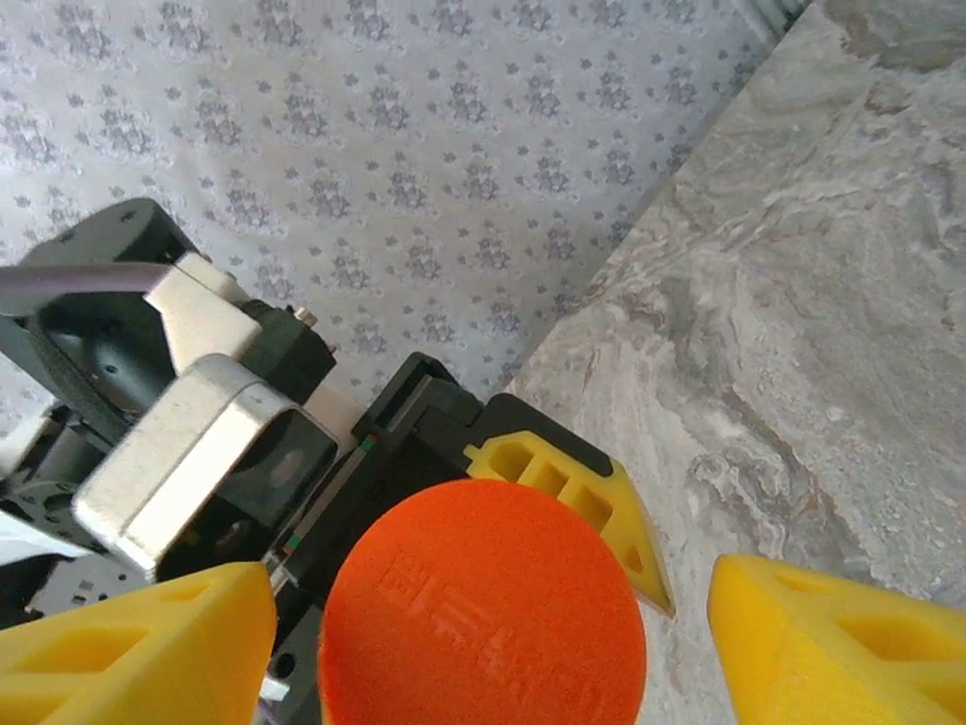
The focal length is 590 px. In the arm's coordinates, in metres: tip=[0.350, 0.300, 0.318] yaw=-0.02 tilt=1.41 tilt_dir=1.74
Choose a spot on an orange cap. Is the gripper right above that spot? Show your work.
Orange cap: pixel (480, 607)
Going straight down, the gripper lands at: (491, 586)
Error right in the image ≈ -0.001 m
Error up in the image ≈ -0.004 m
Image right, in the arm's axes = (cos(yaw), sin(yaw)) = (cos(-0.02), sin(-0.02)) = (1.000, -0.020)
Image up, in the arm's axes = (-sin(yaw), cos(yaw)) = (0.020, 1.000)
Move = error right × image right + error up × image up = -0.001 × (1.000, -0.020) + (-0.004) × (0.020, 1.000) = (-0.001, -0.004) m
Target = tip + move = (0.350, 0.300) + (-0.001, -0.004) = (0.349, 0.296) m
Length of the move = √((-0.001)² + (-0.004)²) = 0.004 m
Lined up (within 0.02 m)? 0.004 < 0.02, so yes
